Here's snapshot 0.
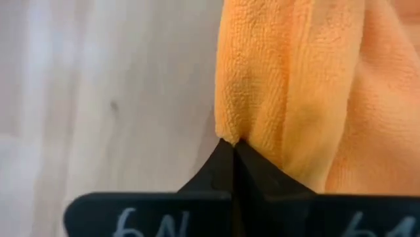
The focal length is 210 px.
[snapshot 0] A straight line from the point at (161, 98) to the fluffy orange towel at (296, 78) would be 7.5 centimeters long.
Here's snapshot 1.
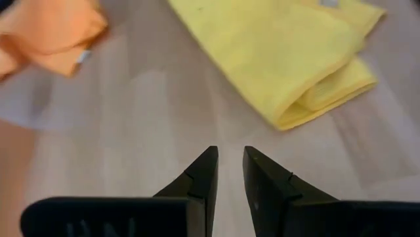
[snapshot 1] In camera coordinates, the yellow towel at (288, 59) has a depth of 17.6 centimeters.
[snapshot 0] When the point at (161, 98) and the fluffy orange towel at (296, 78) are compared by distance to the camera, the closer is the fluffy orange towel at (296, 78).
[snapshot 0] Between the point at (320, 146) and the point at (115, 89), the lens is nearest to the point at (320, 146).
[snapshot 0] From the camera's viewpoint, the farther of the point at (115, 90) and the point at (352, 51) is the point at (115, 90).
